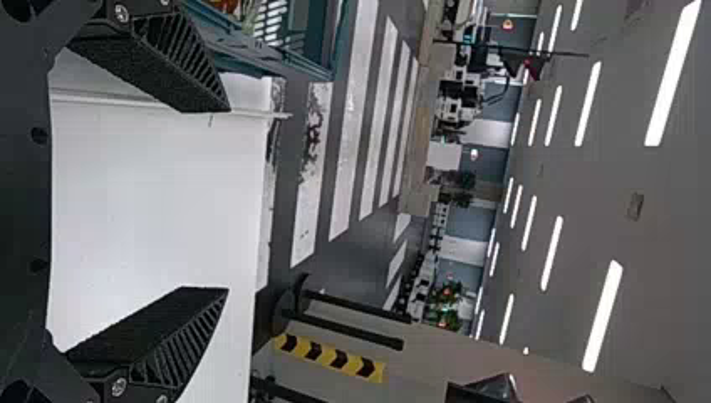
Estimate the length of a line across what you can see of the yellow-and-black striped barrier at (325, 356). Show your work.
True size: about 78.0 cm
Endpoints: (276, 341), (383, 374)
Size in the image = sqrt((383 - 276)^2 + (374 - 341)^2) = 112 px
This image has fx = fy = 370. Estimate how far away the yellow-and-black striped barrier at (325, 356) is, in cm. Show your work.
Depth = focal length * true size / size in the image = 370 * 78.0 / 112 = 257.7 cm
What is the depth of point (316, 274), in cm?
317.5
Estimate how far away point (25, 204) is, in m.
0.120
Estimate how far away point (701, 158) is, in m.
2.642
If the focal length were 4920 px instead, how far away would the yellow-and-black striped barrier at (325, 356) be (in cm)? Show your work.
Depth = focal length * true size / size in the image = 4920 * 78.0 / 112 = 3426.4 cm
